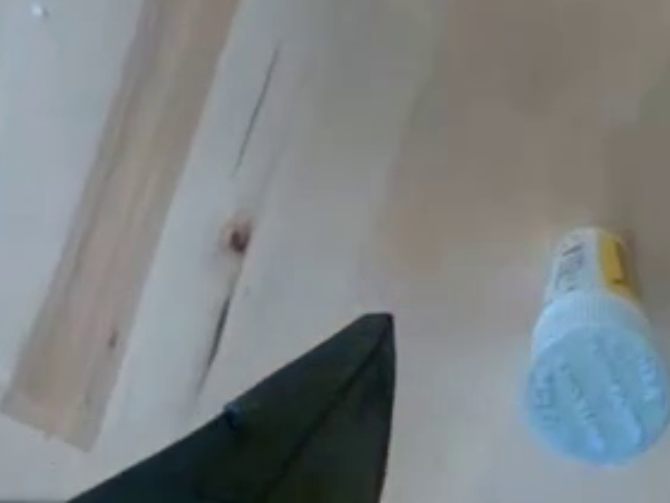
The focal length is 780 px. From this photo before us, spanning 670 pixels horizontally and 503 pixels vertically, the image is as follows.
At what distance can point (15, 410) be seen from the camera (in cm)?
20.8

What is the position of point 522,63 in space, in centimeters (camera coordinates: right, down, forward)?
(3.8, -3.8, 15.3)

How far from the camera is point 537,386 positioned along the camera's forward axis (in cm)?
8.8

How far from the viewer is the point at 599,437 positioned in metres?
0.086

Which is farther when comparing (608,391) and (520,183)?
(520,183)

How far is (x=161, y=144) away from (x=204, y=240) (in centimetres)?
2.3

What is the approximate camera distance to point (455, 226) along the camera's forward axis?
0.164 m

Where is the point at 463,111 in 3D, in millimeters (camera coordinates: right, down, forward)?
(27, -29, 159)

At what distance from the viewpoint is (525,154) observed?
15.7 cm

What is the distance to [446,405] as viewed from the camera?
6.82 inches

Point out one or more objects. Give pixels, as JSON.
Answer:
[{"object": "yellow label", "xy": [616, 264]}]

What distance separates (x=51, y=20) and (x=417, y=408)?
118 mm

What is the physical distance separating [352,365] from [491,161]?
8.3 cm

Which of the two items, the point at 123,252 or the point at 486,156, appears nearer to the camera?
the point at 486,156

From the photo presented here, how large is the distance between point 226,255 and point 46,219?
0.044 metres

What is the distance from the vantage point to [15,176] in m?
0.195

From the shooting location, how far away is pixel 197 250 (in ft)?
0.606
